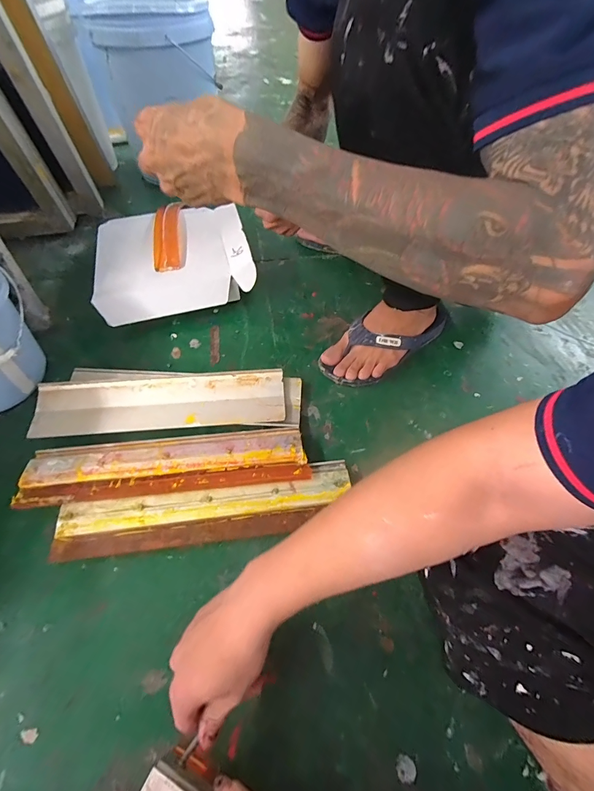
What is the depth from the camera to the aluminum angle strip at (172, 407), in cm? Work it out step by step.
Edges: (35, 410), (284, 394)
True size across the line of sight ≈ 40.1 cm
Apparent size = √((284 - 35)² + (410 - 394)²) = 250 px
Focal length ≈ 350 px
Depth = focal length · true size / apparent size = 350 · 40.1 / 250 = 56.1 cm
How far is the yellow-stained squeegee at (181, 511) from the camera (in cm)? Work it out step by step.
Edges: (53, 534), (350, 488)
True size across the line of sight ≈ 41.7 cm
Apparent size = √((350 - 53)² + (534 - 488)²) = 301 px
Depth = focal length · true size / apparent size = 350 · 41.7 / 301 = 48.5 cm
